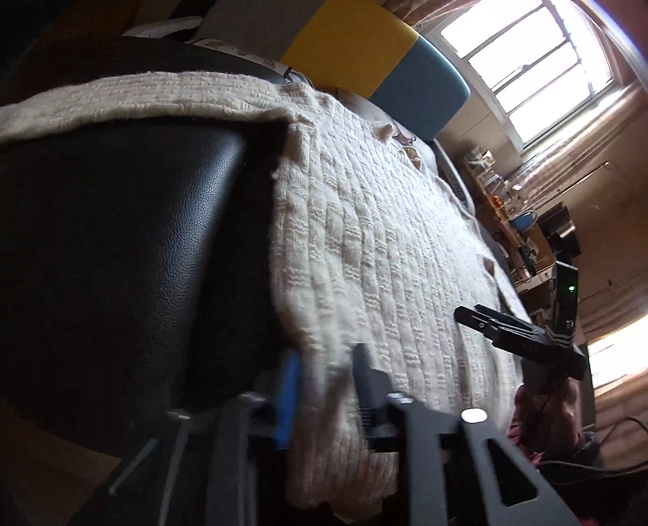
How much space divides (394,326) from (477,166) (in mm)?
1457

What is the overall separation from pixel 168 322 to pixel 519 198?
1.808 m

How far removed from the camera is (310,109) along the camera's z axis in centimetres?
24.7

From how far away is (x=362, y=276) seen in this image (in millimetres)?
172

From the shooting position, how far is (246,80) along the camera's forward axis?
20.9cm

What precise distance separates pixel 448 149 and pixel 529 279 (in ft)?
3.770

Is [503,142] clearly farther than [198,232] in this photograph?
Yes

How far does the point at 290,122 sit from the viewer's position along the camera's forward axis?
19.0cm

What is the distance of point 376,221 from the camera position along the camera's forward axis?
0.690ft

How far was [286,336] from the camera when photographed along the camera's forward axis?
4.81 inches

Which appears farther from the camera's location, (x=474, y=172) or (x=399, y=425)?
(x=474, y=172)

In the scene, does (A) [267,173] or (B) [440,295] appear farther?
(B) [440,295]

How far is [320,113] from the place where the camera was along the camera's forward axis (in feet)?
0.857

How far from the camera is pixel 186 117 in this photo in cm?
15.3

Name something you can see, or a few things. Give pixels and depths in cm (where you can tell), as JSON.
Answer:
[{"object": "window", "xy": [527, 68]}, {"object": "sweater", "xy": [384, 251], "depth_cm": 19.8}, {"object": "blue pot", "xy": [522, 220], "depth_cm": 145.7}]

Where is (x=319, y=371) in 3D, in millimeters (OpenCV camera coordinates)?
(-2, 42, 114)

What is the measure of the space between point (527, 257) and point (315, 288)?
1958mm

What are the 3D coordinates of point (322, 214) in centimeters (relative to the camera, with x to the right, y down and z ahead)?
(0.0, -4.8, 16.9)
